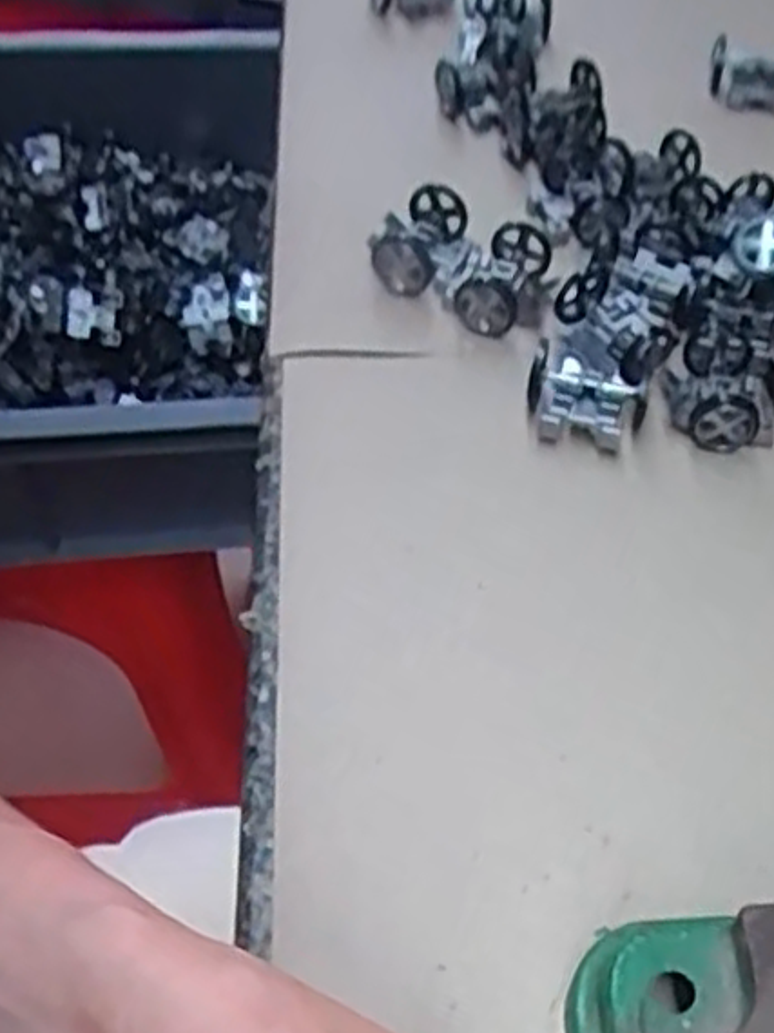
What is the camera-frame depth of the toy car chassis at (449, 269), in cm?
48.9
